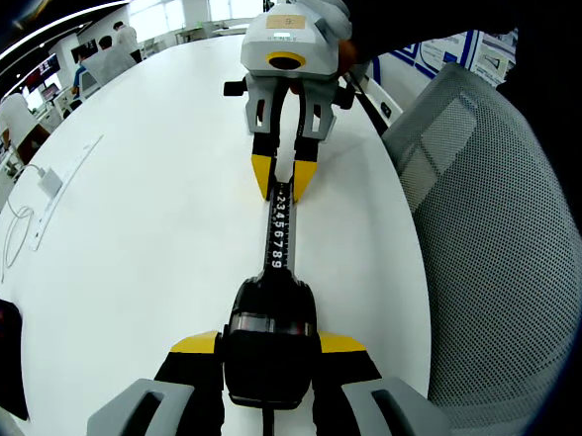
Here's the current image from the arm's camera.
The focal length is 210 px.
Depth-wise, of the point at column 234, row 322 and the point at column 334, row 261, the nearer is the point at column 234, row 322.
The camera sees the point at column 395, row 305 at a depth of 17 cm.
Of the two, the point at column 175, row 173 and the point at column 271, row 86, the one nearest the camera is the point at column 271, row 86.
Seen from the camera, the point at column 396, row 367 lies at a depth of 14 cm.
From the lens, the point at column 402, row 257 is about 20 cm away.
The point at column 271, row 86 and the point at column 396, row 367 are 29 cm apart.
